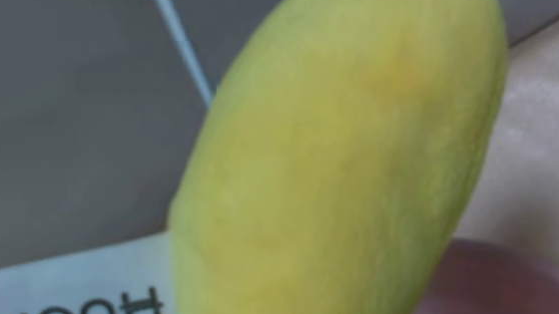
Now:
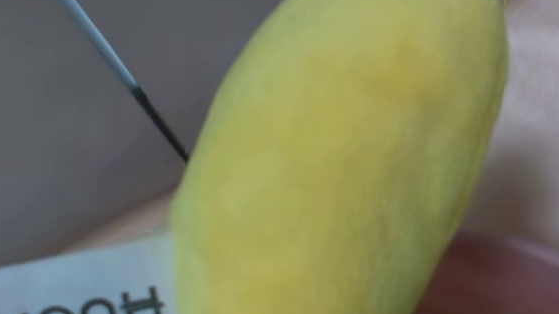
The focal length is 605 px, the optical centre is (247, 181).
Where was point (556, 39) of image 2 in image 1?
[557, 89]
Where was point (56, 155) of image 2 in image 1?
[145, 170]
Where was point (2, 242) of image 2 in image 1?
[91, 241]
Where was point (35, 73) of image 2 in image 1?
[141, 107]
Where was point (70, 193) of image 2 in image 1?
[150, 202]
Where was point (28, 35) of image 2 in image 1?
[142, 79]
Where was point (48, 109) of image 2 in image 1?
[146, 134]
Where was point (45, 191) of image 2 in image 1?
[132, 200]
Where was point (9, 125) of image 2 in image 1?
[115, 146]
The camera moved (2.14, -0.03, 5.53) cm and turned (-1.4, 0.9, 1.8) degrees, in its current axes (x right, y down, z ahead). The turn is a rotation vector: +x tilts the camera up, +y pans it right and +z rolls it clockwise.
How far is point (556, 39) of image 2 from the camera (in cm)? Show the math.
Same point in image 1: (557, 89)
Lens distortion: small
Corrected for the turn = (557, 89) rotated by (1.4, -0.9, -1.8) degrees = (543, 65)
Disparity in y = 65 − 39 = 26 px
Pixels from centre = 65 − 181 = -116 px
Depth = (focal length × move down − pixels from centre × move ahead) / disparity = (605 × (-0.03) − (-116) × 5.53) / 26 = (-18.15 − (-641.48)) / 26 = 623.33 / 26 = 24.0 cm
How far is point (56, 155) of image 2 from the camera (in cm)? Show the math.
Same point in image 1: (145, 170)
Lens distortion: small
Corrected for the turn = (145, 170) rotated by (1.4, -0.9, -1.8) degrees = (135, 159)
Disparity in x = 135 − 56 = 79 px
Pixels from centre = 135 − 247 = -112 px
Depth = (focal length × move right − pixels from centre × move ahead) / disparity = (605 × 2.14 − (-112) × 5.53) / 79 = (1294.7 − (-619.36)) / 79 = 1914.06 / 79 = 24.2 cm
